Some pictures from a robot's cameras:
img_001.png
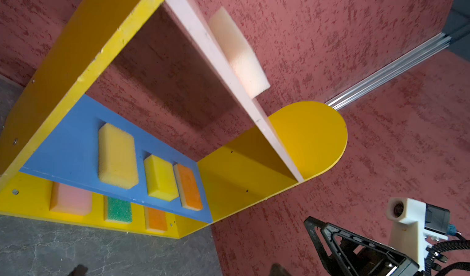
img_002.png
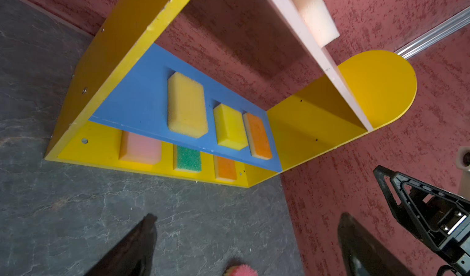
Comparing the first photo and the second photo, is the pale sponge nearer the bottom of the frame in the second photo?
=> No.
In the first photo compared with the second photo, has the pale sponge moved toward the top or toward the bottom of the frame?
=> Toward the bottom.
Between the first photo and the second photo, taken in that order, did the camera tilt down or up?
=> Down.
